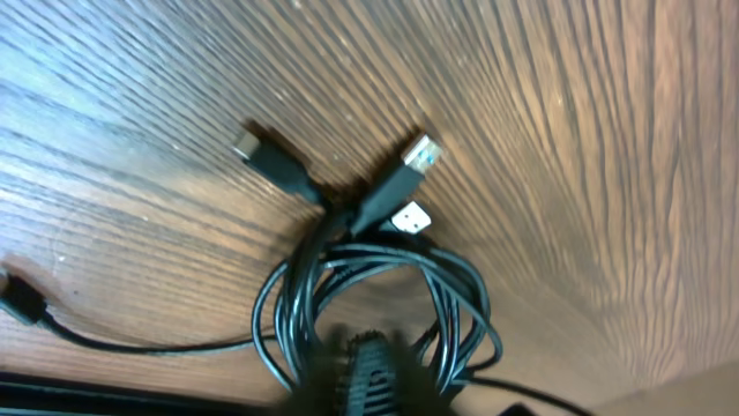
The camera is separated from pixel x=30, y=49 by 3.9 inches.
The depth at pixel x=30, y=175 is 5.0 inches.
Along the camera's viewing axis, pixel x=544, y=180 is 7.1 inches out.
Looking at pixel x=223, y=195 and pixel x=303, y=37, what sits nearer the lens is pixel x=303, y=37.
The distance between the camera and pixel x=179, y=400 comes out to 11.8 inches.
